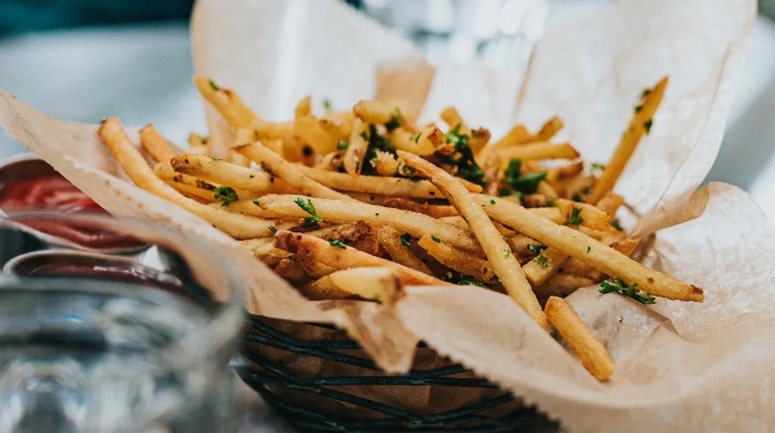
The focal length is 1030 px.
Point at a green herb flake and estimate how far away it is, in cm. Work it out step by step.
Pixel: (626, 290)
Opposite edges: (600, 283), (656, 300)
Span in the image = √((656 - 600)² + (300 - 283)²) = 59 px
Actual span ≈ 1.8 cm
Depth = focal length × actual span / span in the image = 1030 × 1.8 / 59 = 31.4 cm
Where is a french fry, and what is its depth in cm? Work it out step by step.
Pixel: (590, 251)
Opposite edges: (476, 199), (700, 301)
Span in the image = √((700 - 476)² + (301 - 199)²) = 246 px
Actual span ≈ 7.8 cm
Depth = focal length × actual span / span in the image = 1030 × 7.8 / 246 = 32.7 cm
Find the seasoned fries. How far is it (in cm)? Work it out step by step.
Pixel: (415, 206)
Opposite edges: (108, 146), (703, 294)
Span in the image = √((703 - 108)² + (294 - 146)²) = 613 px
Actual span ≈ 20.5 cm
Depth = focal length × actual span / span in the image = 1030 × 20.5 / 613 = 34.4 cm
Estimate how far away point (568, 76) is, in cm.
49.9
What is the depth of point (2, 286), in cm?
24.4
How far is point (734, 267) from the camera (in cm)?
34.6
